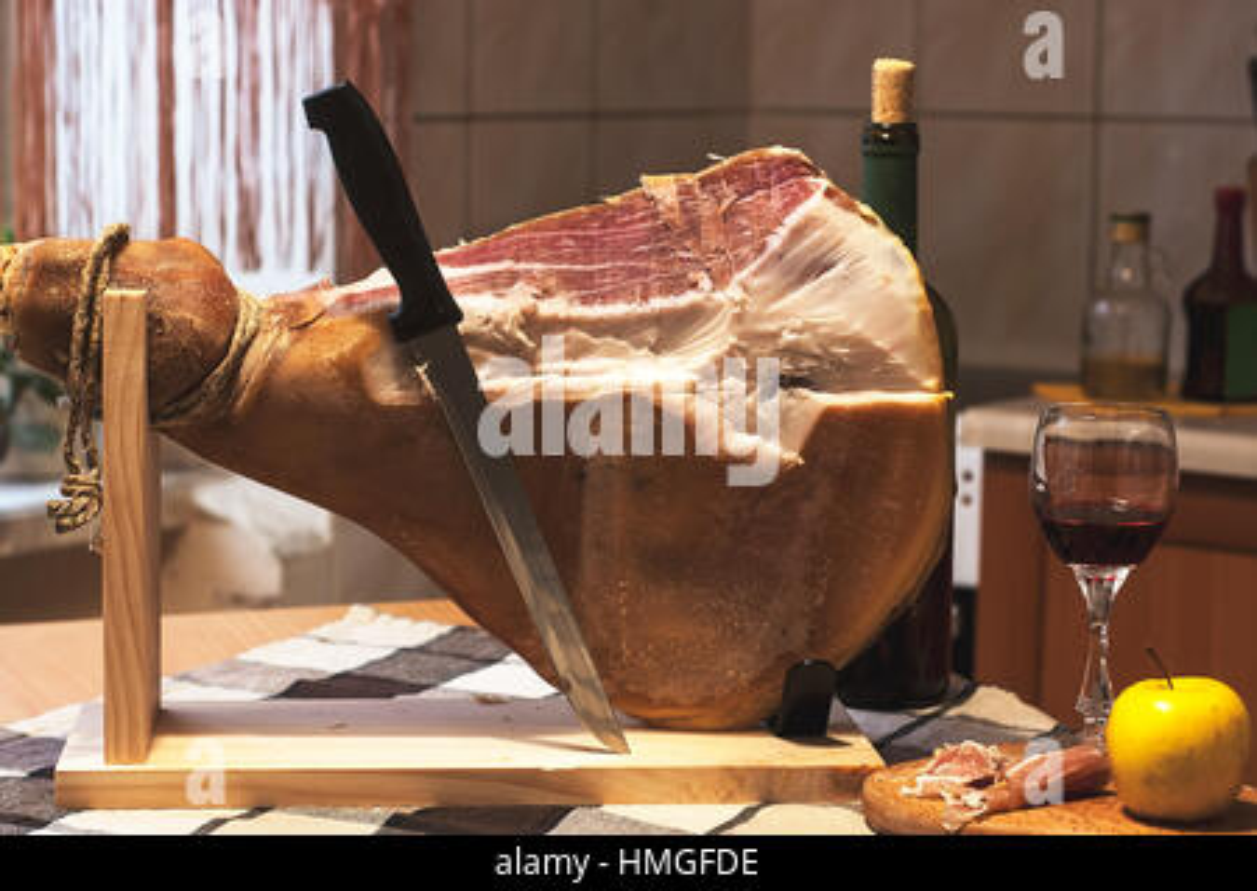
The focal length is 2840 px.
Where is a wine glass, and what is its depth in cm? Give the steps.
Pixel: (1101, 512)
Endpoints: (1096, 744), (1107, 406)
Apparent size = sqrt((1107 - 1096)**2 + (744 - 406)**2) = 338 px
Real size ~ 16.0 cm
Depth = focal length * real size / apparent size = 2840 * 16.0 / 338 = 134.4 cm
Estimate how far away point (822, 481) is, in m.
1.365
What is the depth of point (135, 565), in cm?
134.2
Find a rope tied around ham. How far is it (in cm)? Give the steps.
Pixel: (85, 392)
Endpoints: (71, 532), (110, 227)
Apparent size = sqrt((110 - 71)**2 + (532 - 227)**2) = 307 px
Real size ~ 14.7 cm
Depth = focal length * real size / apparent size = 2840 * 14.7 / 307 = 136.0 cm
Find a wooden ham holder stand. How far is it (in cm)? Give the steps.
Pixel: (364, 733)
Endpoints: (107, 621), (850, 800)
Apparent size = sqrt((850 - 107)**2 + (800 - 621)**2) = 764 px
Real size ~ 36.1 cm
Depth = focal length * real size / apparent size = 2840 * 36.1 / 764 = 134.2 cm
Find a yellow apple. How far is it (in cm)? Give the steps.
Pixel: (1177, 747)
Endpoints: (1149, 816), (1208, 680)
Apparent size = sqrt((1208 - 1149)**2 + (816 - 680)**2) = 148 px
Real size ~ 6.6 cm
Depth = focal length * real size / apparent size = 2840 * 6.6 / 148 = 126.6 cm
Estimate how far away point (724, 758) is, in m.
1.349
